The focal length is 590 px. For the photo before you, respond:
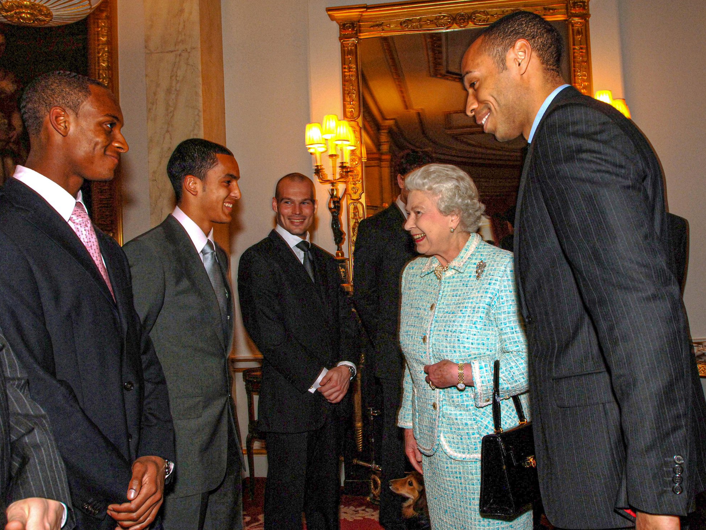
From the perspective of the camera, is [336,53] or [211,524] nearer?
[211,524]

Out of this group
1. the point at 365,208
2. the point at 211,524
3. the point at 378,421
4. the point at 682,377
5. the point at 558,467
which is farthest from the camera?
the point at 365,208

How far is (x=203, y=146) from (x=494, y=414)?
6.03 feet

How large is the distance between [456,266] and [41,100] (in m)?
1.55

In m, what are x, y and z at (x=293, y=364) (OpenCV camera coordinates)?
(-0.31, 0.52, 3.08)

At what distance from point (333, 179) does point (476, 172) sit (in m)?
1.21

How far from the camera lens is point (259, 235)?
5.27m

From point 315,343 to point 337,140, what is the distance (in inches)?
81.8

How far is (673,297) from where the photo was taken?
116 cm

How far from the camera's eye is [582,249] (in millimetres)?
1232

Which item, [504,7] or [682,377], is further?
[504,7]

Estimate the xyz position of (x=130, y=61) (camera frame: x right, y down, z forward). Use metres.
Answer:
(-1.94, -1.77, 5.13)

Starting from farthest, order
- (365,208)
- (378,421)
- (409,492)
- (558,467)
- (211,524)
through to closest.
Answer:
(365,208) > (378,421) > (409,492) > (211,524) > (558,467)

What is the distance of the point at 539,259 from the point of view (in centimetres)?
139

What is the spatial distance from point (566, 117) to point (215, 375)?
1.74 metres

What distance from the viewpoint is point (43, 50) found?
479 centimetres

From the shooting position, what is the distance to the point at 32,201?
1.68 meters

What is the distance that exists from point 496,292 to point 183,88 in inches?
142

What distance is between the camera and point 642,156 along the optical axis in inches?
50.4

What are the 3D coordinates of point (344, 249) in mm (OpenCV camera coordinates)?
(-76, -132, 5098)

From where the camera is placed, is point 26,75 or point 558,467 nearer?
point 558,467

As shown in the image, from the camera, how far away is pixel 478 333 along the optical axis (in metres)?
2.18

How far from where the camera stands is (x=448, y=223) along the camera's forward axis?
238 centimetres
